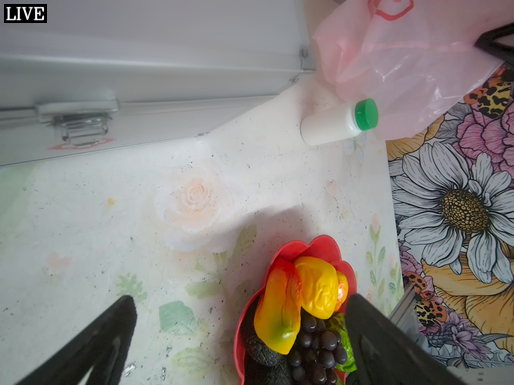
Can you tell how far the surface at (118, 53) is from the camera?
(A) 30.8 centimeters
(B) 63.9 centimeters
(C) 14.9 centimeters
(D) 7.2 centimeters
(D) 7.2 centimeters
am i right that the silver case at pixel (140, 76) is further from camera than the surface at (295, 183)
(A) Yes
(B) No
(B) No
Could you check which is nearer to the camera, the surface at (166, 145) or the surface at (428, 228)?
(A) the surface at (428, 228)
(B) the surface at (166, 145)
(B) the surface at (166, 145)
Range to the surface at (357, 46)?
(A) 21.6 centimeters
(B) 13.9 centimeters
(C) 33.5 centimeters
(C) 33.5 centimeters
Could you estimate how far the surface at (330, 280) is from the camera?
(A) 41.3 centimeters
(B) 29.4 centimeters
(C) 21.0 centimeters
(B) 29.4 centimeters
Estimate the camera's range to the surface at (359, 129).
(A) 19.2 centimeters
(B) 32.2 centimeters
(B) 32.2 centimeters
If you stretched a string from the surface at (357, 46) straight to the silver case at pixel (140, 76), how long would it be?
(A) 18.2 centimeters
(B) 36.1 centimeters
(B) 36.1 centimeters
